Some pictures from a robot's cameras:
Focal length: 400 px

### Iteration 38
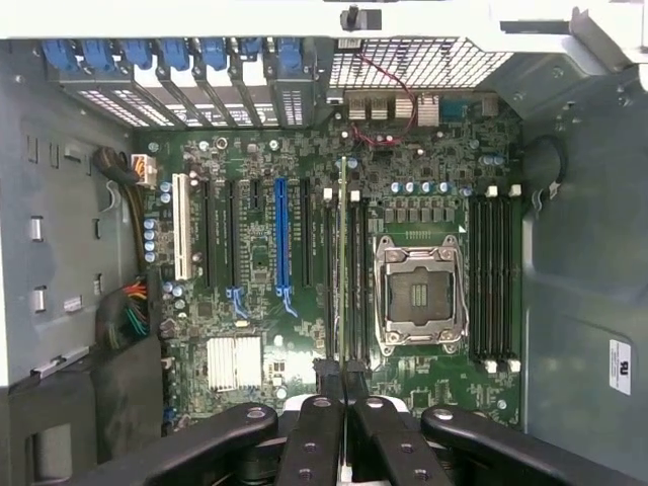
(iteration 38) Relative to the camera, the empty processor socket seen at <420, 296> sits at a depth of 0.341 metres.
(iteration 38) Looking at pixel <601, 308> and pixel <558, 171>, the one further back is pixel <558, 171>.

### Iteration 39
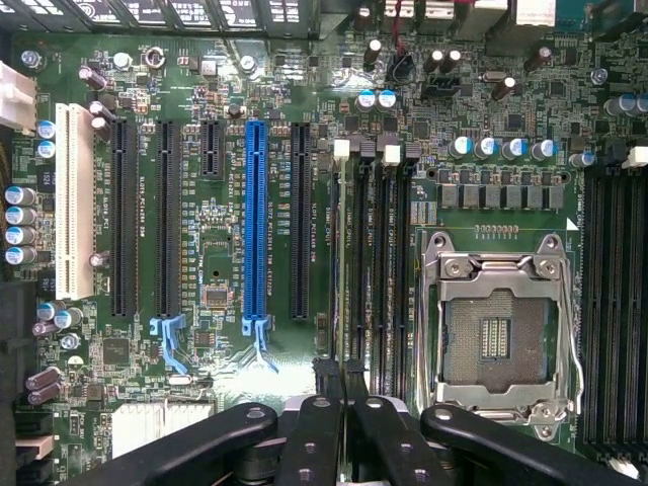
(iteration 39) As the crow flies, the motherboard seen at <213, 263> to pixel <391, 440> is 0.127 metres.

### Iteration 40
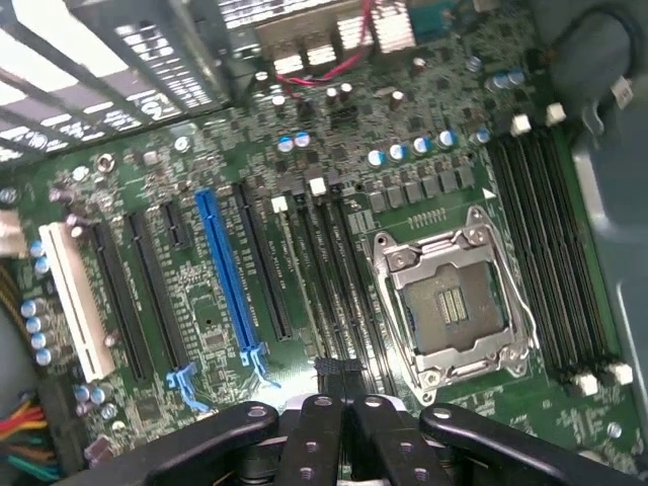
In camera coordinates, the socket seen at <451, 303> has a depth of 0.226 metres.
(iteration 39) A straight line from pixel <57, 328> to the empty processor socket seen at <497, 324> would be 0.207 metres long.
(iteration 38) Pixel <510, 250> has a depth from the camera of 0.342 metres.
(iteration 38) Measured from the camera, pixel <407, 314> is 0.341 metres away.
